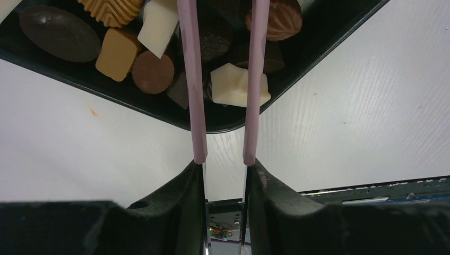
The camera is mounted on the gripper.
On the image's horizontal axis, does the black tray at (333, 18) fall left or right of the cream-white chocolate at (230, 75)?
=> Right.
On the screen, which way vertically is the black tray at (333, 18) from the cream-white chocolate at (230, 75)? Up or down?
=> Up.
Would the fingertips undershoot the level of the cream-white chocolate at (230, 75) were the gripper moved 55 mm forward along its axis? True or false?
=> False.
